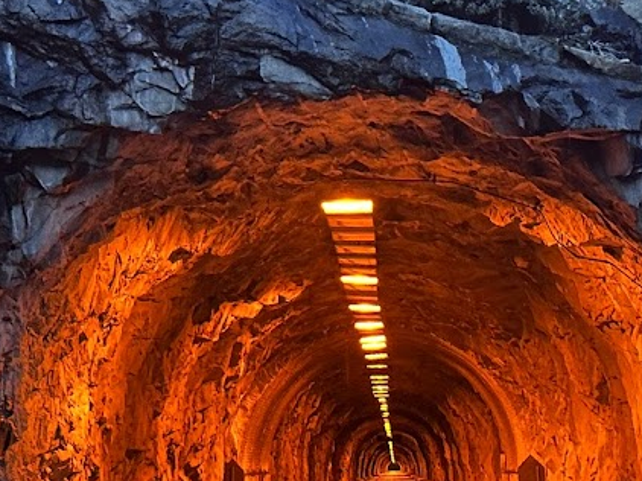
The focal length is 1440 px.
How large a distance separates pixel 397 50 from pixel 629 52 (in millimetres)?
3374

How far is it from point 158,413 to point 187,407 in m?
3.08

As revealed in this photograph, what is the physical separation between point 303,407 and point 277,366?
1391cm

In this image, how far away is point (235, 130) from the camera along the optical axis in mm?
19966

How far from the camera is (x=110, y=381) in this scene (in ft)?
81.7

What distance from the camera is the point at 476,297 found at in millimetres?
31968

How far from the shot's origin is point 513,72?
18746 millimetres

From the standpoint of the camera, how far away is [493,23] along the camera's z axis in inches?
754

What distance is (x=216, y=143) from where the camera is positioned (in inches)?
798

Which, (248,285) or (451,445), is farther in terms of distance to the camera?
(451,445)

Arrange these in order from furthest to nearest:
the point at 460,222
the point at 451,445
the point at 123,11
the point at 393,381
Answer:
the point at 451,445
the point at 393,381
the point at 460,222
the point at 123,11

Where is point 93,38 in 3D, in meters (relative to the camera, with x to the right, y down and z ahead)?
(-2.68, -2.38, 17.20)

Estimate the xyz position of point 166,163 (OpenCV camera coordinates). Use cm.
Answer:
(-213, -106, 2011)

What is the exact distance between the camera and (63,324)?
21.3 meters

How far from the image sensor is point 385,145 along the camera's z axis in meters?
21.4

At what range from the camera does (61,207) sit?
62.2 ft

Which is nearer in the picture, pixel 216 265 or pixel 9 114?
pixel 9 114

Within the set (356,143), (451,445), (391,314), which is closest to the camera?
(356,143)

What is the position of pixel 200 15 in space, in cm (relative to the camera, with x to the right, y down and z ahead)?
(-145, -270, 1745)

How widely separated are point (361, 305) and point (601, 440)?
837 cm

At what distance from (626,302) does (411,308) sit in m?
12.1

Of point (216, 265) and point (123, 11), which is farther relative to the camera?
point (216, 265)

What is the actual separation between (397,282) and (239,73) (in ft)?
48.6
